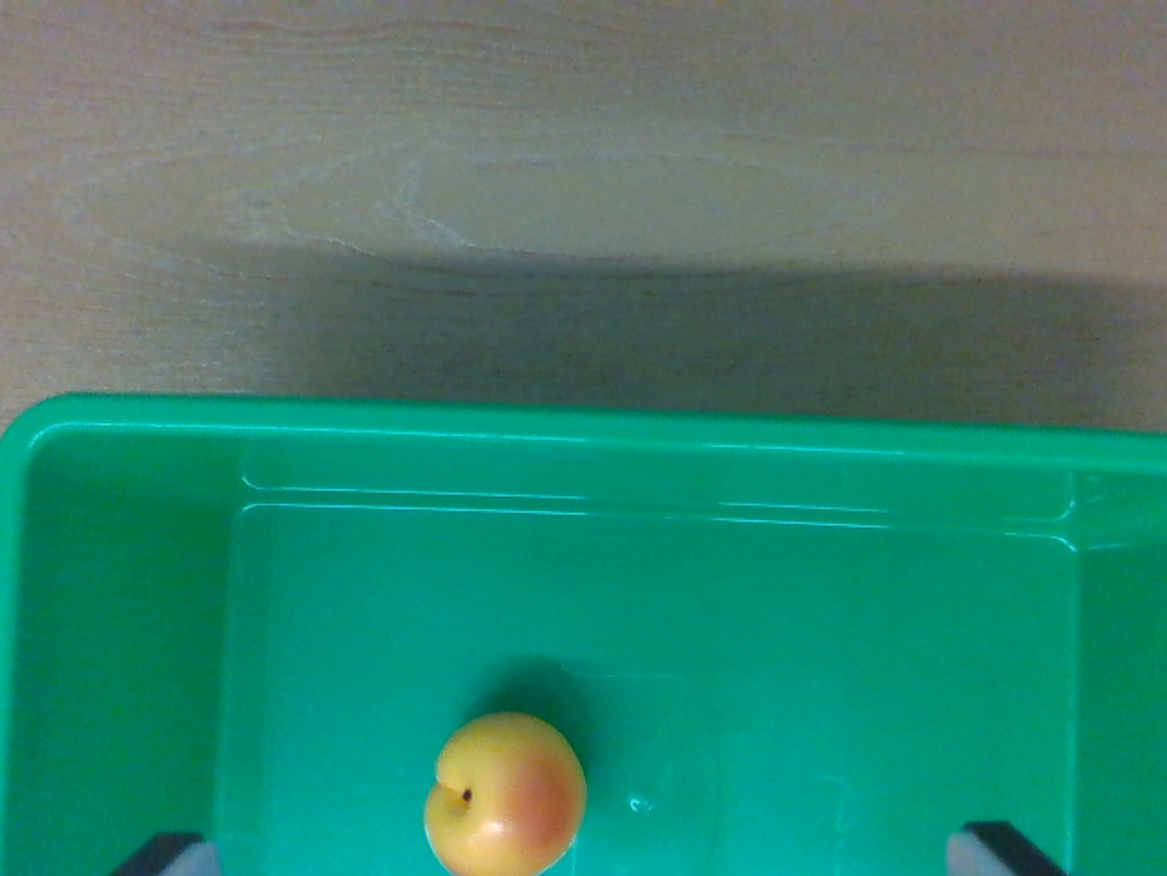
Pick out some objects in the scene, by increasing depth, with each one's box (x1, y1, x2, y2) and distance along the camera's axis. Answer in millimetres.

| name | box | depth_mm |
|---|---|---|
| yellow-orange peach | [425, 712, 587, 876] | 400 |
| green plastic bin | [0, 396, 1167, 876] | 458 |

